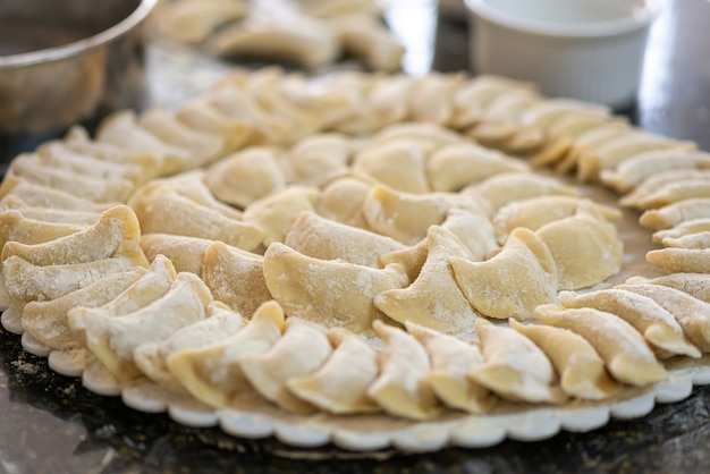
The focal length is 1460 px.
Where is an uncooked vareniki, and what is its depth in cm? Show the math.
Position in the image: (637, 318)
Edges: (560, 291), (699, 350)
Span in pixels = √((699 − 560)² + (350 − 291)²) = 151 px
Physical span ≈ 7.6 cm
Depth = focal length × physical span ÷ span in pixels = 1460 × 7.6 ÷ 151 = 73.5 cm
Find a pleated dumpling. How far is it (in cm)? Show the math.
Position in the image: (141, 324)
Edges: (89, 348), (209, 293)
Span in pixels = √((209 − 89)² + (348 − 293)²) = 132 px
Physical span ≈ 6.5 cm
Depth = focal length × physical span ÷ span in pixels = 1460 × 6.5 ÷ 132 = 71.9 cm
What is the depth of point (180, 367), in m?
0.699
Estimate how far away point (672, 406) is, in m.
0.737
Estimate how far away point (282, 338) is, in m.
0.717
